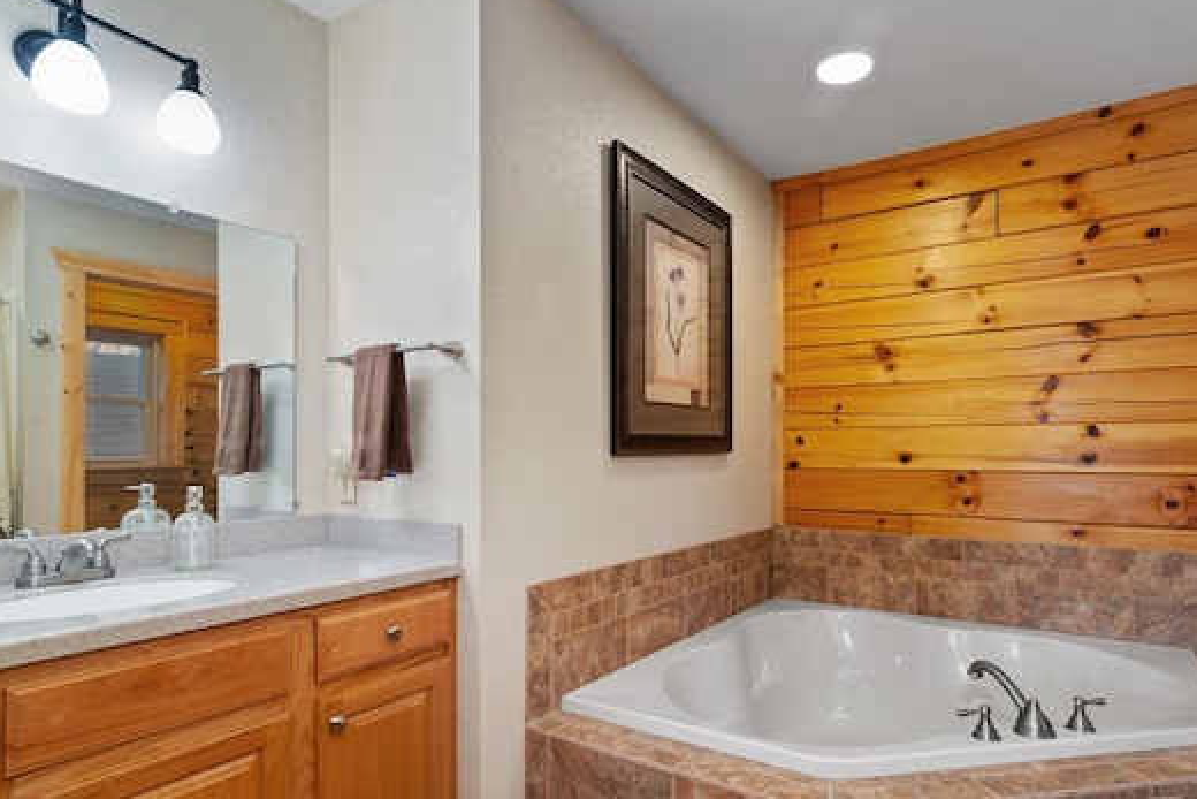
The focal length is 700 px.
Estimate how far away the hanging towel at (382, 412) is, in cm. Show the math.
Edge pixels: (373, 345), (383, 478)
Physical size ≈ 33.4 cm
Size in pixels = √((383 - 373)² + (478 - 345)²) = 133 px
Distance = focal length × physical size / size in pixels = 700 × 33.4 / 133 = 175.8 cm
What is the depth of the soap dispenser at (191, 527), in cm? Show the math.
Edge pixels: (192, 485), (192, 571)
Physical size ≈ 20.2 cm
Size in pixels = 571 - 485 = 86 px
Distance = focal length × physical size / size in pixels = 700 × 20.2 / 86 = 164.4 cm
